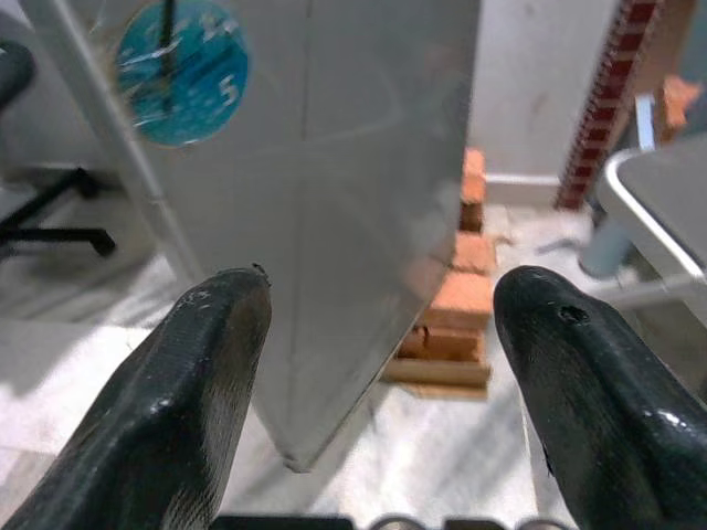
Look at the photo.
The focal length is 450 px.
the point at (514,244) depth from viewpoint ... 106 centimeters
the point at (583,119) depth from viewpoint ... 94 centimeters
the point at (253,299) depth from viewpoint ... 9 centimeters
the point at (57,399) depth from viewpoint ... 91 centimeters
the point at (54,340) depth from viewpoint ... 101 centimeters
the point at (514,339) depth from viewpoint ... 9 centimeters
